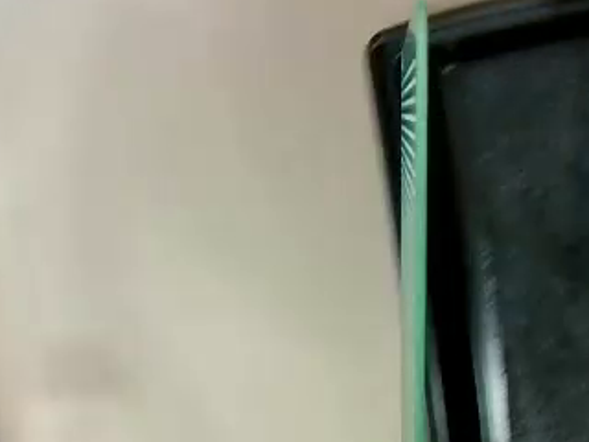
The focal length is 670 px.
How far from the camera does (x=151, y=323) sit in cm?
41.2

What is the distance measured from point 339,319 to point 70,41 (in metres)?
0.275

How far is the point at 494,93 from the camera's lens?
0.740 ft

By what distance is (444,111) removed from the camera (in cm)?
24.0

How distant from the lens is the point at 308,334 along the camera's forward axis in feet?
1.058

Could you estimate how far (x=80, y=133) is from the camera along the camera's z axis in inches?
17.11

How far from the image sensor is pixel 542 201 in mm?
220

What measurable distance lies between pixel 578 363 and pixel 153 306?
0.880 ft

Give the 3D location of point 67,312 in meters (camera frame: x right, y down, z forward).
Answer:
(-0.176, 0.065, 0.487)

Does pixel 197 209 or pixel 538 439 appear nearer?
pixel 538 439

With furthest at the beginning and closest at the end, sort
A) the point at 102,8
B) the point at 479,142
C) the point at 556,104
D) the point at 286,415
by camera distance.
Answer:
1. the point at 102,8
2. the point at 286,415
3. the point at 479,142
4. the point at 556,104

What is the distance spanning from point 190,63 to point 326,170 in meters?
0.108

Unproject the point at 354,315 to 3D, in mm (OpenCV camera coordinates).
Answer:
(27, 43, 301)

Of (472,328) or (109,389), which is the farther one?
(109,389)

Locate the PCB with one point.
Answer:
[415,221]

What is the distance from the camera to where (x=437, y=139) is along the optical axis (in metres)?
0.243

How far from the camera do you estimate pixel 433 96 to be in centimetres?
24.1

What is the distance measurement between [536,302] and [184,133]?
21.5 centimetres
